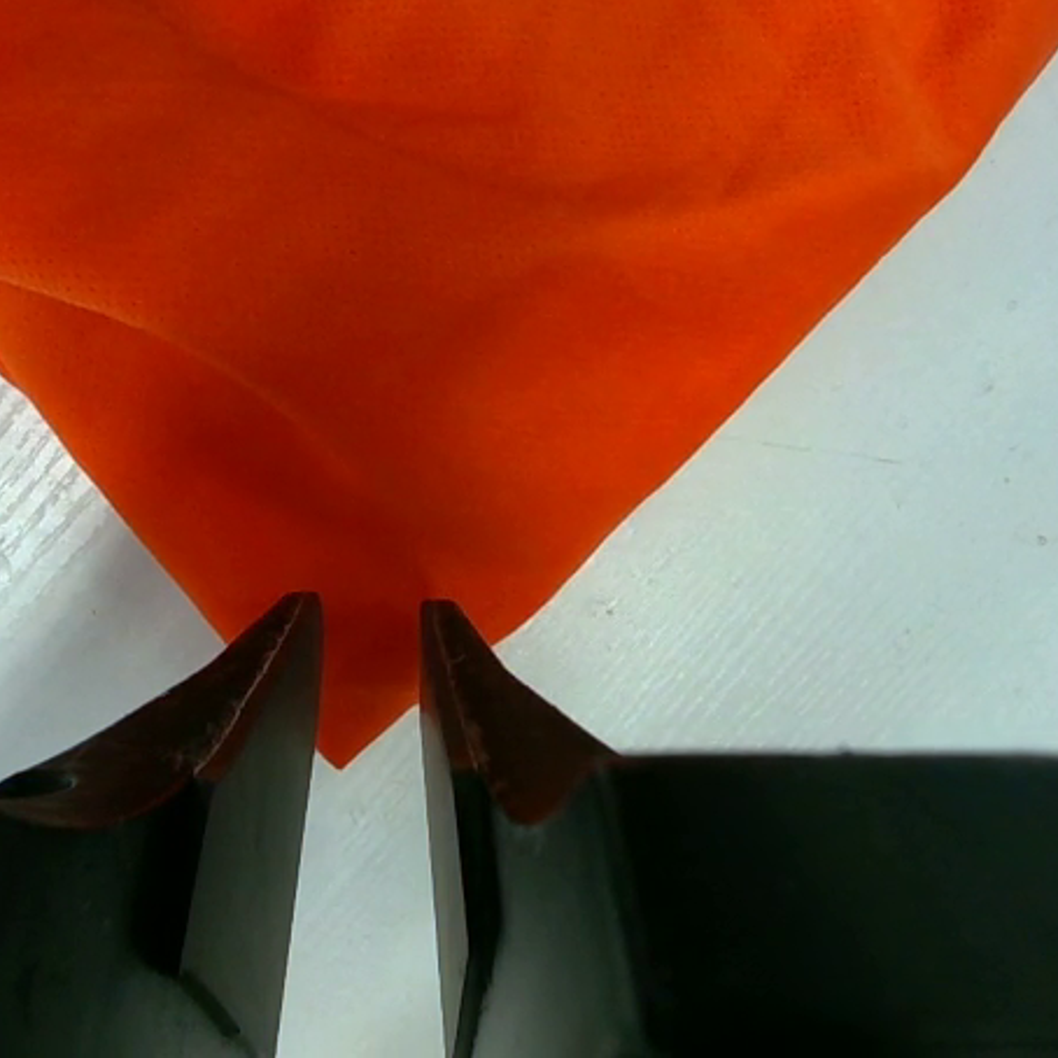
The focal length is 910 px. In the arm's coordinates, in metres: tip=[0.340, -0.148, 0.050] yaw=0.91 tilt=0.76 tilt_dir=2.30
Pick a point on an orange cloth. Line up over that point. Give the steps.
Orange cloth: at (378, 252)
Going straight down, the gripper lands at: (357, 594)
Error right in the image ~ 0.002 m
Error up in the image ~ 0.059 m
Image right, in the arm's axes = (cos(yaw), sin(yaw)) = (cos(0.91), sin(0.91)) = (0.614, 0.790)
Image up, in the arm's axes = (-sin(yaw), cos(yaw)) = (-0.790, 0.614)
Move = error right * image right + error up * image up = 0.002 * (0.614, 0.790) + 0.059 * (-0.790, 0.614) = (-0.045, 0.038) m
Target = tip + move = (0.340, -0.148) + (-0.045, 0.038) = (0.295, -0.110) m
Distance to move = sqrt((-0.045)**2 + 0.038**2) = 0.059 m
Lined up before the move (within 0.02 m)? 0.059 >= 0.02, so no
